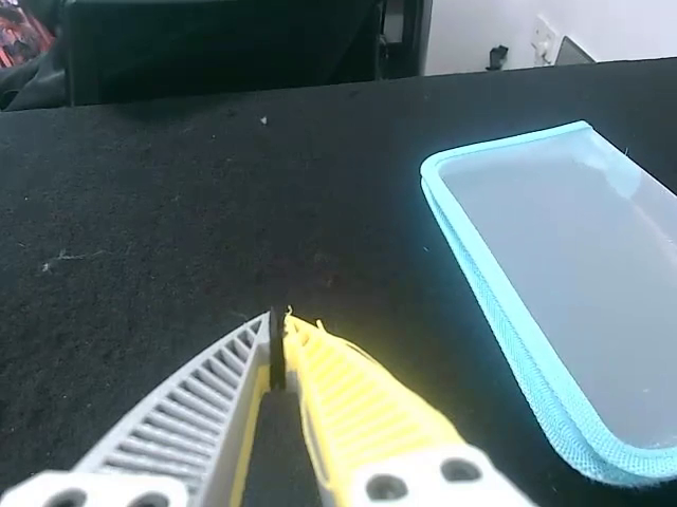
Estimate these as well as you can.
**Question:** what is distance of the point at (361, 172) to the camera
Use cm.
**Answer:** 38.1 cm

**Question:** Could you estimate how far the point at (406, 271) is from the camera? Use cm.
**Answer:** 30.5 cm

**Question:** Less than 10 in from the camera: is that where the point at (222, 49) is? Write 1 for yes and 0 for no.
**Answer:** 0

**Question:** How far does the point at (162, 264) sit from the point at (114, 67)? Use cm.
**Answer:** 32.5 cm

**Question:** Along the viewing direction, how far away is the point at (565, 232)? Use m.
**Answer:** 0.316 m

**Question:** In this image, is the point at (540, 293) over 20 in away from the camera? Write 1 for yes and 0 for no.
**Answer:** 0

